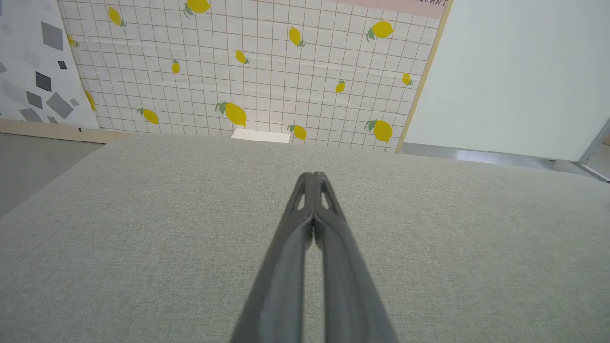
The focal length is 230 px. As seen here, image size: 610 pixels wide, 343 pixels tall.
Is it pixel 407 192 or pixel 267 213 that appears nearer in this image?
pixel 267 213

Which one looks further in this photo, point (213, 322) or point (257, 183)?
point (257, 183)

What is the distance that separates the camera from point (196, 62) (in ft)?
2.720

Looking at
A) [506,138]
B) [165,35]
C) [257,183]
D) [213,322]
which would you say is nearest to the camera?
[213,322]

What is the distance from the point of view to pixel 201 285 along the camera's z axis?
0.202 meters

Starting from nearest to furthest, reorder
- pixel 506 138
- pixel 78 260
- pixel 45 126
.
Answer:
pixel 78 260 → pixel 45 126 → pixel 506 138

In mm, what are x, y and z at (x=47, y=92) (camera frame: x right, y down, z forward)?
(-1019, -283, 882)

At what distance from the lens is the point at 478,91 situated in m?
1.053

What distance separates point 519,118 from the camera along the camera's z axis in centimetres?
112.0

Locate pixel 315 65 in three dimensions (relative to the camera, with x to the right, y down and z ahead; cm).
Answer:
(4.4, -34.9, 83.2)

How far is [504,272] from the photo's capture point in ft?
0.784

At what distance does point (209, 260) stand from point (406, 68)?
87.9 centimetres

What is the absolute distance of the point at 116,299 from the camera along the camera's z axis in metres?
0.185

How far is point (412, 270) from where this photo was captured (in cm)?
23.1

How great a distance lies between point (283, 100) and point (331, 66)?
216 mm

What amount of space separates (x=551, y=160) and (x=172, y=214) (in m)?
1.904

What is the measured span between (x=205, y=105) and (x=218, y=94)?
7.3 cm

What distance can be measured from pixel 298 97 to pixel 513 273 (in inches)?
31.22

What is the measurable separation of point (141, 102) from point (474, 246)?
110.7cm

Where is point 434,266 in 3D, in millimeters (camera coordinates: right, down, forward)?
(135, 107, 237)

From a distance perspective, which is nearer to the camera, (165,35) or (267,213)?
(267,213)

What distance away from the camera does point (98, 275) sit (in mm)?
200

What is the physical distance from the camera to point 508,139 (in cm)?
118.3
